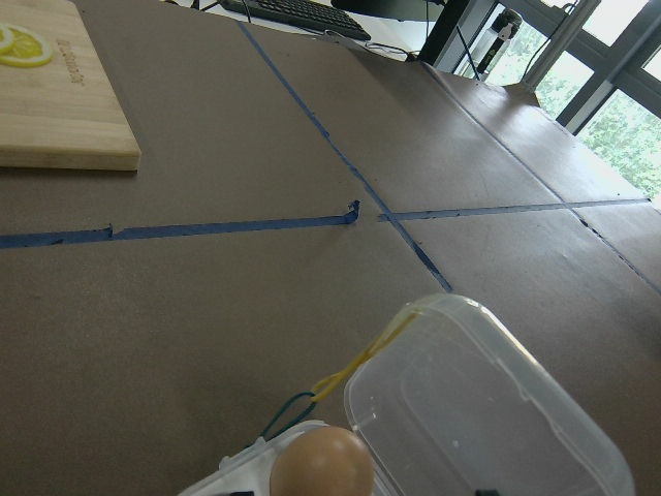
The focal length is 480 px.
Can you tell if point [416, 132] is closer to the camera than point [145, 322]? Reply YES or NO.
NO
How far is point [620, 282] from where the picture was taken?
Approximately 624 mm.
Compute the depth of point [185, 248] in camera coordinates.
329 mm.
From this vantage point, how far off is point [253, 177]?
Maybe 424 mm.
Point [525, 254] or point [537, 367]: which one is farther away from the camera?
Farther: point [525, 254]
